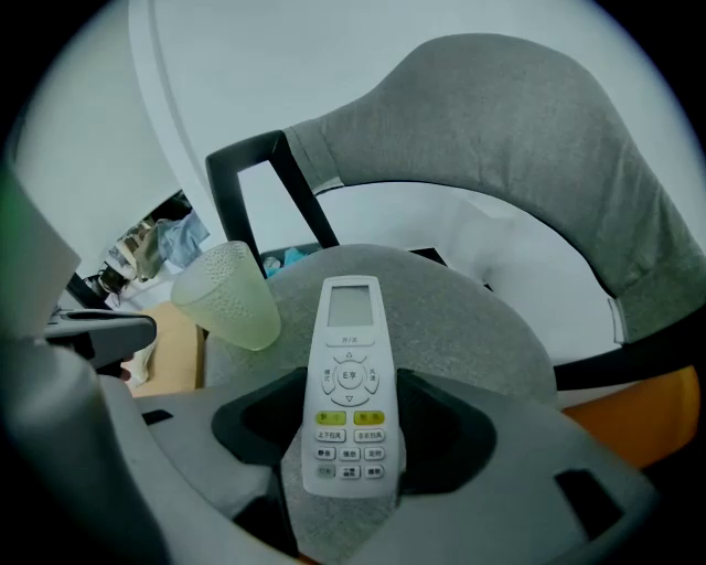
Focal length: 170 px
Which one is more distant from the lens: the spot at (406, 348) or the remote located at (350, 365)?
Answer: spot at (406, 348)
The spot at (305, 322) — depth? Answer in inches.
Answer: 7.3
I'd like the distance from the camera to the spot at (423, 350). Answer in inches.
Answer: 6.0
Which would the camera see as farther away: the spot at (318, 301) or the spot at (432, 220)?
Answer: spot at (432, 220)
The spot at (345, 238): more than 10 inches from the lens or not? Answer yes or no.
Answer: yes
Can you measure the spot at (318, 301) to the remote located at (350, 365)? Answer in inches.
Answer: 4.8
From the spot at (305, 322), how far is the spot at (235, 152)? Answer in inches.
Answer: 9.0
